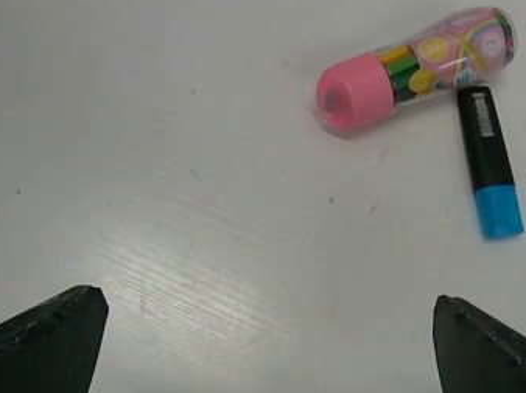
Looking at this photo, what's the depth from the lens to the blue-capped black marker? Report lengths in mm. ~396 mm.
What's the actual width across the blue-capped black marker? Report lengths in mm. ~25 mm.
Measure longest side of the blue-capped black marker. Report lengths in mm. ~103 mm.
